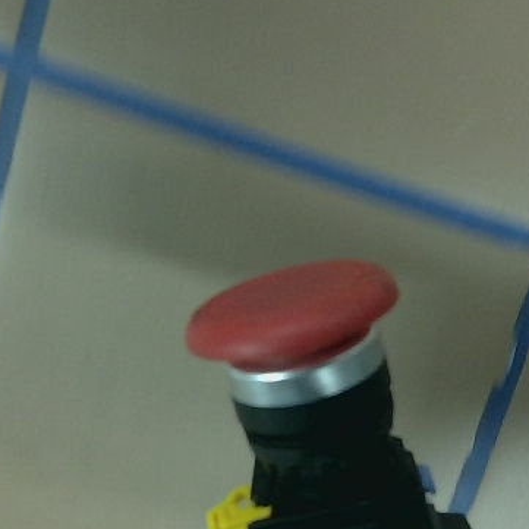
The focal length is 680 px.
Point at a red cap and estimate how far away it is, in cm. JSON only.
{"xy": [298, 315], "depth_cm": 13.4}
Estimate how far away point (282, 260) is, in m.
0.30
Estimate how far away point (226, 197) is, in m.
0.30
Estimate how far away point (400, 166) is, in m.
0.30
